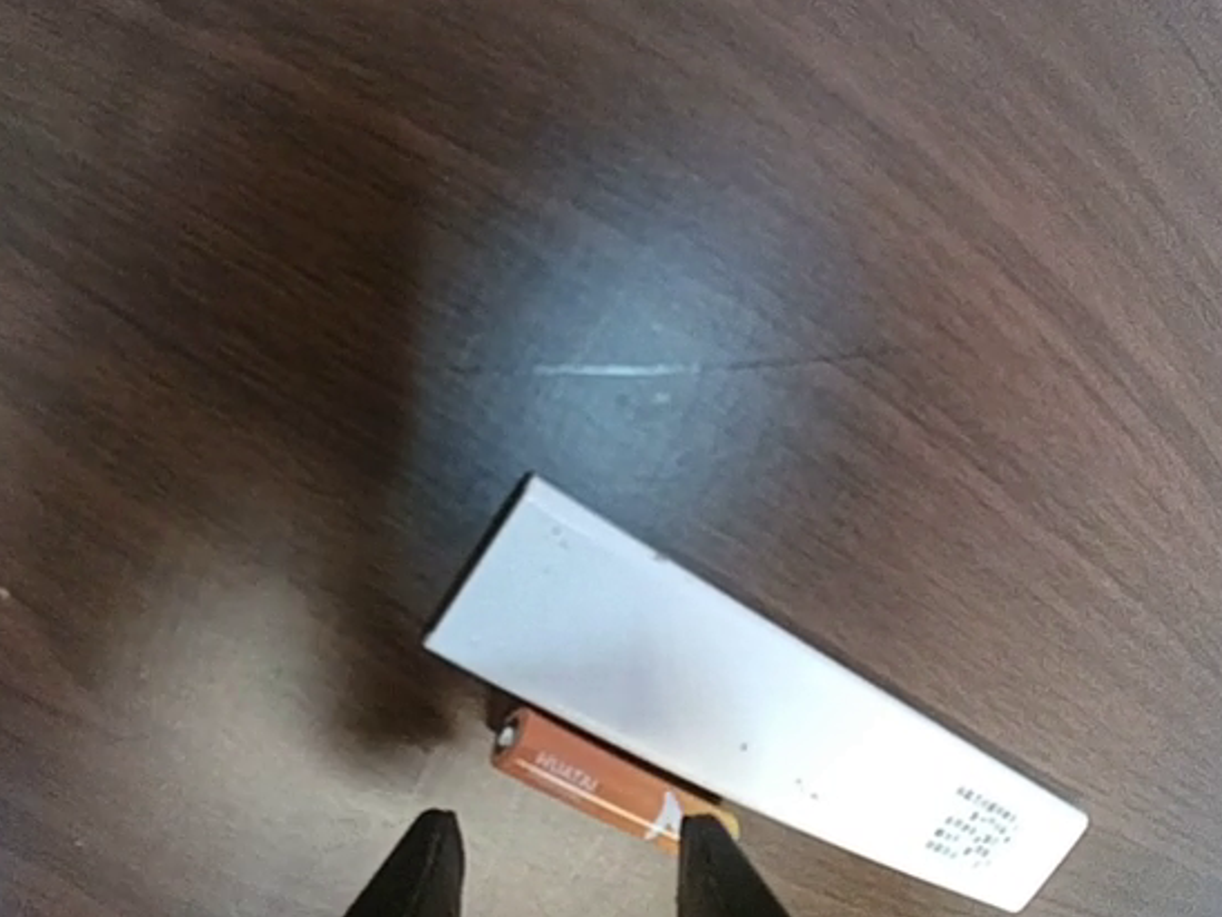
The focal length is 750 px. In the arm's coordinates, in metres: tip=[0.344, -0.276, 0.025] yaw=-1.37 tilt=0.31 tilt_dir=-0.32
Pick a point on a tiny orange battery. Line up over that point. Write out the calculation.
Tiny orange battery: at (538, 753)
Going straight down, the gripper lands at: (556, 799)
Error right in the picture ≈ -0.003 m
Error up in the picture ≈ 0.010 m
Picture right, in the arm's axes = (cos(yaw), sin(yaw)) = (cos(-1.37), sin(-1.37)) = (0.199, -0.980)
Picture up, in the arm's axes = (-sin(yaw), cos(yaw)) = (0.980, 0.199)
Move = error right * picture right + error up * picture up = -0.003 * (0.199, -0.980) + 0.010 * (0.980, 0.199) = (0.009, 0.005) m
Target = tip + move = (0.344, -0.276) + (0.009, 0.005) = (0.353, -0.271) m
Distance to move = sqrt(0.009^2 + 0.005^2) = 0.010 m
Lined up to begin with (within 0.02 m)? 0.010 < 0.02, so yes
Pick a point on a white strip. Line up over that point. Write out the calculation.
White strip: at (574, 619)
Going straight down, the gripper lands at: (556, 799)
Error right in the picture ≈ 0.003 m
Error up in the picture ≈ 0.028 m
Picture right, in the arm's axes = (cos(yaw), sin(yaw)) = (cos(-1.37), sin(-1.37)) = (0.199, -0.980)
Picture up, in the arm's axes = (-sin(yaw), cos(yaw)) = (0.980, 0.199)
Move = error right * picture right + error up * picture up = 0.003 * (0.199, -0.980) + 0.028 * (0.980, 0.199) = (0.028, 0.003) m
Target = tip + move = (0.344, -0.276) + (0.028, 0.003) = (0.372, -0.273) m
Distance to move = sqrt(0.028^2 + 0.003^2) = 0.028 m
Lined up to begin with (within 0.02 m)? 0.028 >= 0.02, so no
